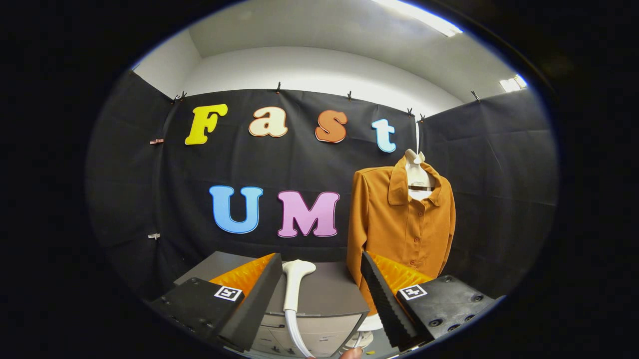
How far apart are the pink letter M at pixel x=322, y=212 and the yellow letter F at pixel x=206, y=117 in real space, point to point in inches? ~40.6 inches.
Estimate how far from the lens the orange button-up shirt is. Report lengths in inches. ~17.3 inches.
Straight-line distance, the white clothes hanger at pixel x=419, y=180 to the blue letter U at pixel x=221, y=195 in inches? ~37.3 inches.
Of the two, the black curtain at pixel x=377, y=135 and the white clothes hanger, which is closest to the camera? The white clothes hanger.
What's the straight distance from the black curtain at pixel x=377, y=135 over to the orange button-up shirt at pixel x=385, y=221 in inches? ~33.4 inches.
